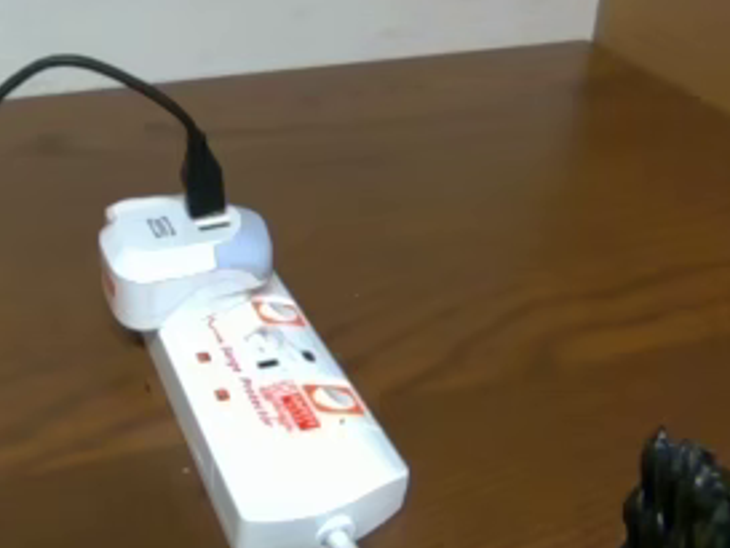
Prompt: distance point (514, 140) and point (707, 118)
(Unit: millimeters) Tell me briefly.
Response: A straight line from point (514, 140) to point (707, 118) would be 144 millimeters long.

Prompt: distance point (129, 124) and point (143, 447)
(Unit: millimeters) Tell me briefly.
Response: A straight line from point (129, 124) to point (143, 447) would be 287 millimeters long.

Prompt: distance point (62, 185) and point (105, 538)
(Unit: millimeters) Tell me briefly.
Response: A straight line from point (62, 185) to point (105, 538) would be 248 millimeters long.

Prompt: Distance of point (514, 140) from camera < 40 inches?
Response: yes

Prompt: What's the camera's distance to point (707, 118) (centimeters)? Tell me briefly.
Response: Point (707, 118) lies at roughly 63.7 centimeters from the camera.

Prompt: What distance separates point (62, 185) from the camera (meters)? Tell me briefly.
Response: The range from the camera to point (62, 185) is 0.473 meters.

